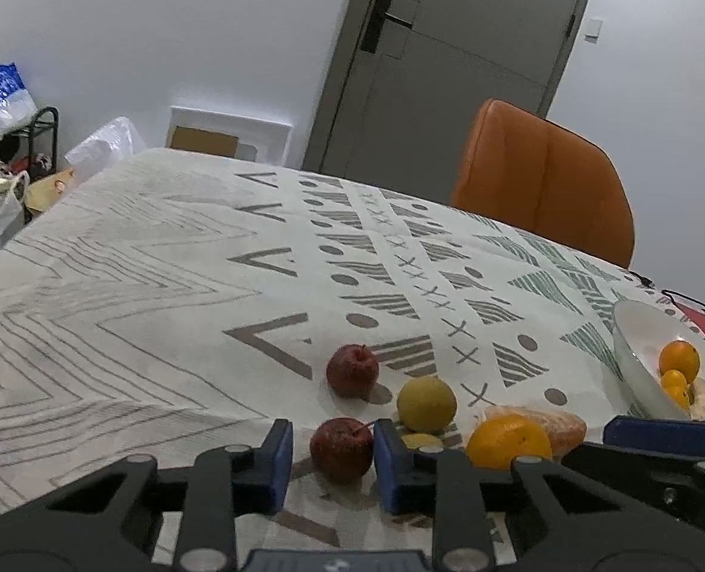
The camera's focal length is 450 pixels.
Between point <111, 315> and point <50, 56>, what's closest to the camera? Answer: Point <111, 315>
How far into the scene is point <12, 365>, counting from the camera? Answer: 5.8 in
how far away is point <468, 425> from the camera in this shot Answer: 8.3 in
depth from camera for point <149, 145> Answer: 59.3 in
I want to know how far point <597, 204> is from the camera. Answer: 32.4 in
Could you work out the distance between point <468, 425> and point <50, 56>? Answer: 72.5 in
